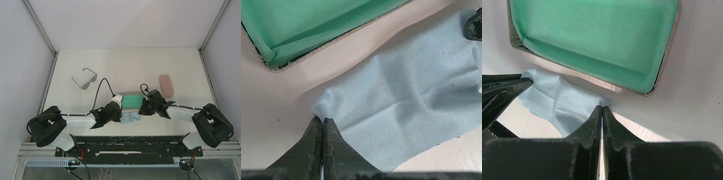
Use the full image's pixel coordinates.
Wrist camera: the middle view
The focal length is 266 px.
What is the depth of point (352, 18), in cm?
14.8
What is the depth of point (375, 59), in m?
0.156
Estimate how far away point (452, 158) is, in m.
0.178
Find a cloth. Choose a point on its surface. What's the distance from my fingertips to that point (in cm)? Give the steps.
Where the fingertips would meet: at (322, 124), depth ≈ 14.9 cm
Cloth: at (408, 101), depth ≈ 16.1 cm
Forward = object depth − fingertip depth = 16.1 − 14.9 = 1.2 cm
Right of the fingertips ≈ 5.2 cm
Down from the fingertips ≈ -1.3 cm
Distance = √(forward² + right² + down²) = √(1.2² + 5.2² + (-1.3)²) = 5.5 cm
